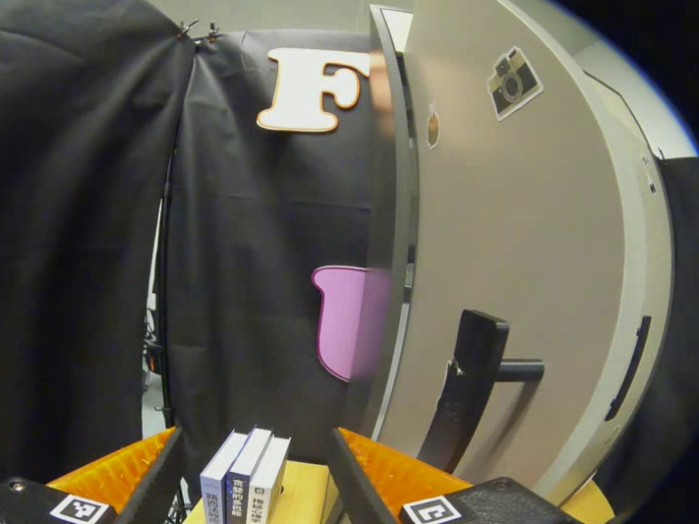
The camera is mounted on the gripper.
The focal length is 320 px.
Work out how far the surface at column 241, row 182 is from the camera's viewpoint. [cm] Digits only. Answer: 63.9
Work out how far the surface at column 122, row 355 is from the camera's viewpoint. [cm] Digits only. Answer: 48.3
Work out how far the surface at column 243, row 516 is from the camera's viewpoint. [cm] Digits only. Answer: 33.0
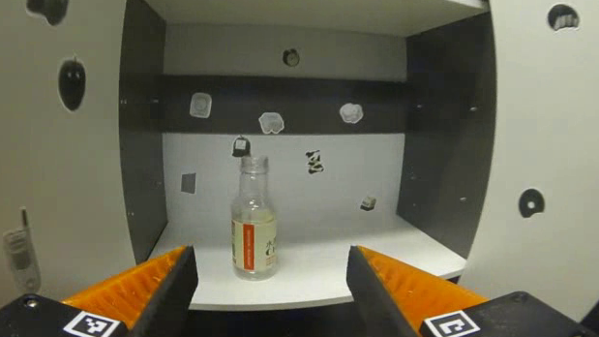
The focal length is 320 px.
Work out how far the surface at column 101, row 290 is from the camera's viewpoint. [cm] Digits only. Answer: 9.9
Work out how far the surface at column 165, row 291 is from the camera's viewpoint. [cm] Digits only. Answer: 11.1
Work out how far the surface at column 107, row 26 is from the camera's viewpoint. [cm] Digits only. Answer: 20.0
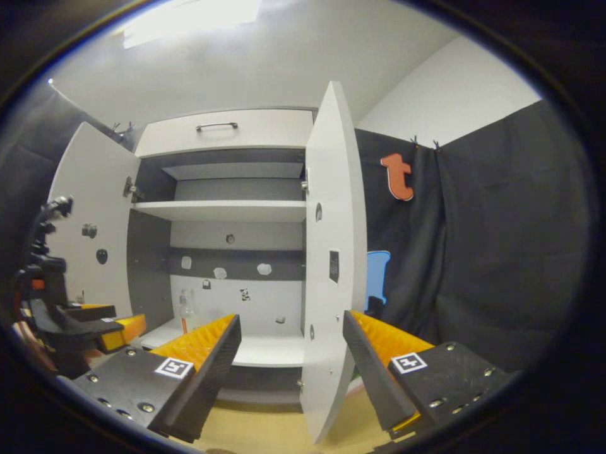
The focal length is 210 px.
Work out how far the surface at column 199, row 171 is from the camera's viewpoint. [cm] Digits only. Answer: 58.3
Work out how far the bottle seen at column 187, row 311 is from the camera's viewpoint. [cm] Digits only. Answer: 58.8
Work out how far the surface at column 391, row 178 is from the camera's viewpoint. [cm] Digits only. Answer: 89.3
